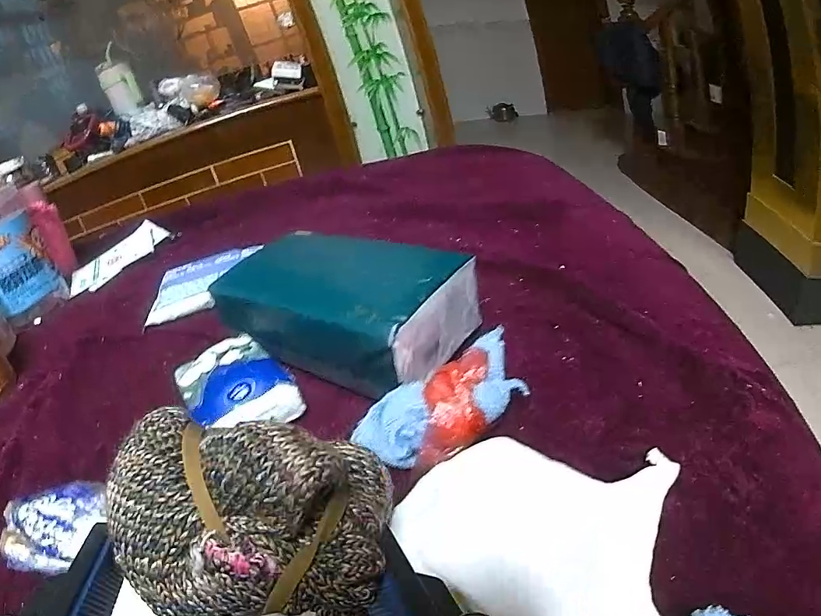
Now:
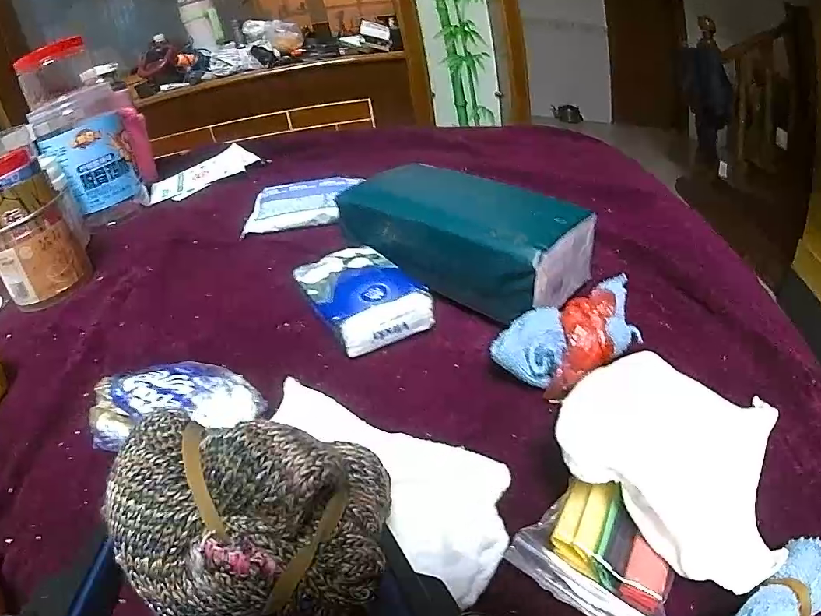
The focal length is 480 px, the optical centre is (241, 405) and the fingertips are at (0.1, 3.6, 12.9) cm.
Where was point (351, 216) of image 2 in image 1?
[224, 307]
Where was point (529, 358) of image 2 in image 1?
[390, 443]
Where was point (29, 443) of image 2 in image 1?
out of view
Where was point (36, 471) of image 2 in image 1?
out of view
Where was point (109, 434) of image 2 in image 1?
[13, 557]
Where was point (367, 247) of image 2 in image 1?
[244, 335]
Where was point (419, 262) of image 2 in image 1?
[292, 346]
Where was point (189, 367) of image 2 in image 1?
[76, 489]
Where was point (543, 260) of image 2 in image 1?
[401, 334]
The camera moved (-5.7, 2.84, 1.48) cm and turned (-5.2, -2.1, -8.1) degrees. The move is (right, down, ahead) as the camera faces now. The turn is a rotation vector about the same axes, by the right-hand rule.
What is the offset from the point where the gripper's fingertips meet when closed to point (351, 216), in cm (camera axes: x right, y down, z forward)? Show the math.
Same point in image 1: (224, 307)
Lens distortion: too large to triangulate
Depth by eye ≈ 27.8 cm
Right of the camera ≈ 6.8 cm
Down from the camera ≈ -11.8 cm
From the fingertips = (right, down, depth) − fingertips = (6.8, -11.8, 27.8) − (0.1, 3.6, 12.9) = (6.7, -15.4, 14.9) cm
Would the fingertips close on that exact spot? no
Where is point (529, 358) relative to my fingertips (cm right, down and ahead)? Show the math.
Same point in image 1: (390, 443)
Lens distortion: too large to triangulate
Depth by eye ≈ 18.2 cm
Right of the camera ≈ 12.6 cm
Down from the camera ≈ -2.0 cm
From the fingertips = (right, down, depth) − fingertips = (12.6, -2.0, 18.2) − (0.1, 3.6, 12.9) = (12.5, -5.6, 5.3) cm
Would the fingertips close on that exact spot? no
